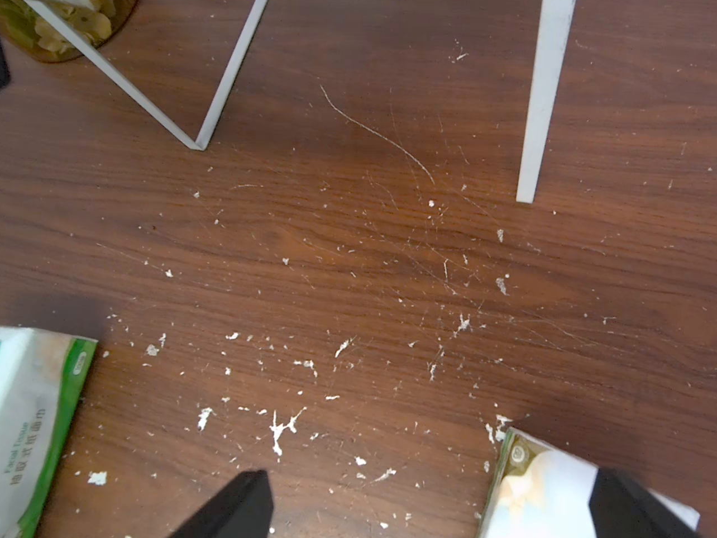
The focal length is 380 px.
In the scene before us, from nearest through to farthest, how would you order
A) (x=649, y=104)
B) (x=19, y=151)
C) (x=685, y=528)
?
(x=685, y=528) → (x=649, y=104) → (x=19, y=151)

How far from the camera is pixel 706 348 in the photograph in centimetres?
21.2

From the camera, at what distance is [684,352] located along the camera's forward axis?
0.705ft

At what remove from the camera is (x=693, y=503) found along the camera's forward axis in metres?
0.190

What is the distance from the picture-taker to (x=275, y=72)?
39.2 cm

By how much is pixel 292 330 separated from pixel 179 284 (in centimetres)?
11.1

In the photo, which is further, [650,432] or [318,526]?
[318,526]

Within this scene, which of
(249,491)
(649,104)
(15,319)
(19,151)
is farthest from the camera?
(19,151)

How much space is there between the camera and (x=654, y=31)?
29.1cm

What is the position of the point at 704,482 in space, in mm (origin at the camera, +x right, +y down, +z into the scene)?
(205, 118, 191)

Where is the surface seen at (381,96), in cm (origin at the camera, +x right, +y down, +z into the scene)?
(2.4, -14.6, 34.7)

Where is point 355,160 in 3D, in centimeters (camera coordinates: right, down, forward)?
(0.1, -8.8, 33.2)

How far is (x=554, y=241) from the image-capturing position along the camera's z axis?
10.28 inches

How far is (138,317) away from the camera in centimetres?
33.9

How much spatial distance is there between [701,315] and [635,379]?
0.061 m

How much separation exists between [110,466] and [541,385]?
31.3 centimetres

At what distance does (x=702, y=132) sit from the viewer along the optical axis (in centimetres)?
25.5

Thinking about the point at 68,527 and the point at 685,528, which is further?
the point at 68,527

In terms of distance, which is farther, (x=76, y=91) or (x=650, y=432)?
(x=76, y=91)

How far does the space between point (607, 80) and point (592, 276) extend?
16.3cm

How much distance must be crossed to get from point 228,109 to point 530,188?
0.294 metres

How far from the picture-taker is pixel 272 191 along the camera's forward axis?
0.345 m

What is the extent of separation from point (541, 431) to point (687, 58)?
0.997 feet
